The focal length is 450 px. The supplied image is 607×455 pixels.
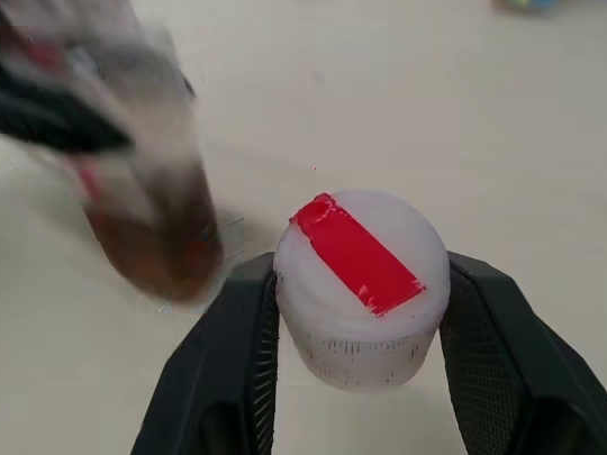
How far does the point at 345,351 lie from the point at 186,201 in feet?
0.475

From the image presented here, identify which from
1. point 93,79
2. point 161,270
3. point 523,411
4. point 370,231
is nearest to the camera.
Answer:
point 523,411

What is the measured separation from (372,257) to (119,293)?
8.54 inches

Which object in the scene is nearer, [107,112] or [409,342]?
[409,342]

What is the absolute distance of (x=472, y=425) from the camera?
74 mm

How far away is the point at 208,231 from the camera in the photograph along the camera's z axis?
0.231 metres

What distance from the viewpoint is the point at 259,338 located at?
0.067 metres

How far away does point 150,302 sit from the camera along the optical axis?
0.254 m

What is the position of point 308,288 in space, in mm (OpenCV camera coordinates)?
(1, 11, 81)

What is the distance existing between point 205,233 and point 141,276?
41 mm

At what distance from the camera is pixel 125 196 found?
18.9 centimetres

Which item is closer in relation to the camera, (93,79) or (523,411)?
(523,411)

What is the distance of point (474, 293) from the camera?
73mm

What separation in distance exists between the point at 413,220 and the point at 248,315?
39mm

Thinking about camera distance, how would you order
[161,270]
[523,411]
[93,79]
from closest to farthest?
[523,411], [93,79], [161,270]

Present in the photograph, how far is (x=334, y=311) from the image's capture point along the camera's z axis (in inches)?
3.06

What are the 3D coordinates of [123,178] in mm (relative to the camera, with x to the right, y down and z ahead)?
(-72, -20, 178)

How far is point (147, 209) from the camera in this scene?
195 mm

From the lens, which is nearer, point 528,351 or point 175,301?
point 528,351

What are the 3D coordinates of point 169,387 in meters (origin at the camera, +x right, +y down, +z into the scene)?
(-0.019, 0.022, 0.063)

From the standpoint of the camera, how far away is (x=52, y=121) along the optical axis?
0.164 meters

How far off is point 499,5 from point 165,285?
56.0 cm
